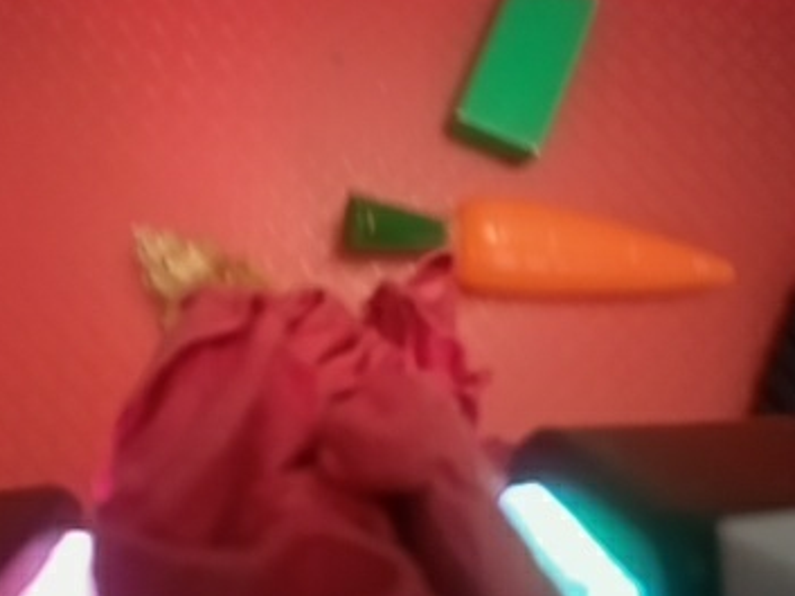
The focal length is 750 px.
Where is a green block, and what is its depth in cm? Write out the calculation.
Location: (521, 75)
Endpoints: (484, 47), (568, 81)
Span in pixels = √((568 − 484)² + (81 − 47)²) = 91 px
True span ≈ 2.8 cm
Distance = focal length × true span ÷ span in pixels = 750 × 2.8 ÷ 91 = 23.1 cm
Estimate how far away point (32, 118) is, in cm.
23.9
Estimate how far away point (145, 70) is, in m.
0.242
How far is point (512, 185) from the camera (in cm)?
24.2
